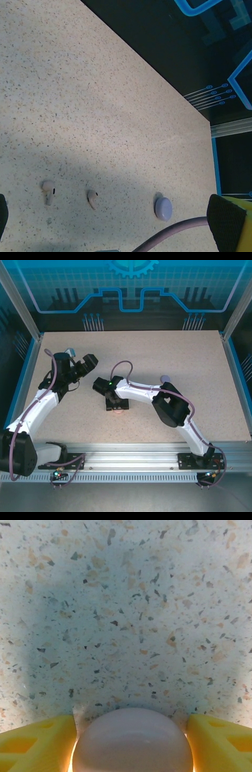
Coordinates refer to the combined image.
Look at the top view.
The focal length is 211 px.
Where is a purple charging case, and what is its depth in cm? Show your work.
Position in the image: (163, 207)
Opposite edges: (163, 197), (163, 220)
Size in pixels = 220 − 197 = 23 px
True size ≈ 4.8 cm
Depth = focal length × true size / size in pixels = 211 × 4.8 / 23 = 44.0 cm
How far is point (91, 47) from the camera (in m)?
0.424
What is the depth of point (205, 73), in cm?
60.1
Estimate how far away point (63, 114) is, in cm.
33.8
